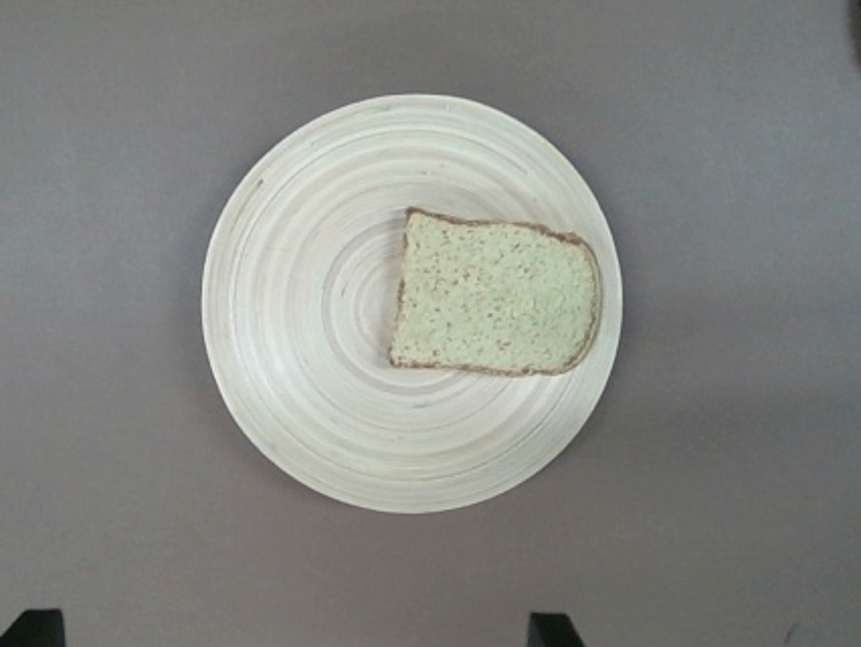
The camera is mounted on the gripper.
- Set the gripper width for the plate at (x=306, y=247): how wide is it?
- About 30 cm
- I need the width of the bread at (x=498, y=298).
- About 14 cm
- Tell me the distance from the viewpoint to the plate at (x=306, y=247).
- About 59 cm
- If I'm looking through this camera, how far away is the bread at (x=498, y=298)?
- About 57 cm
